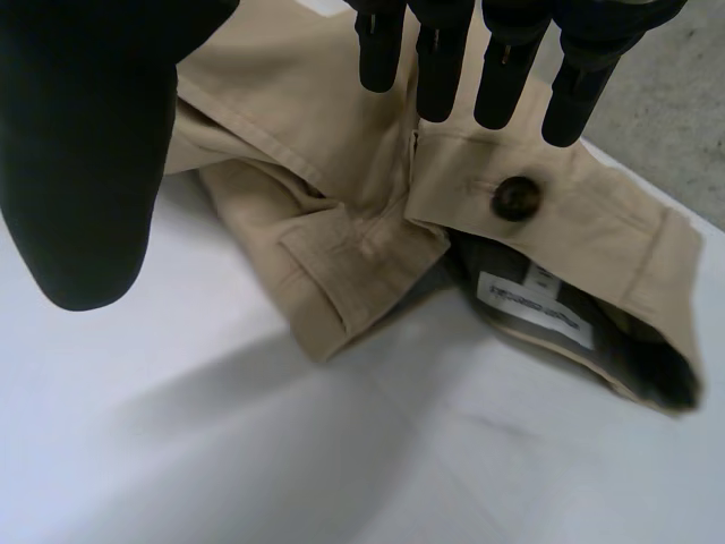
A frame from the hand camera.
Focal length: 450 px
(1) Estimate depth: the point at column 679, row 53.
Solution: roughly 51.5 centimeters
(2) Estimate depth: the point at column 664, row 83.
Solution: roughly 53.3 centimeters
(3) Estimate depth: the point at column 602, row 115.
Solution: roughly 58.9 centimeters
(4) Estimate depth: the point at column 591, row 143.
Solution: roughly 60.7 centimeters
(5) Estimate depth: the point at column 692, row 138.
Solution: roughly 53.1 centimeters
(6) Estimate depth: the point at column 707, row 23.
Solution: roughly 49.2 centimeters
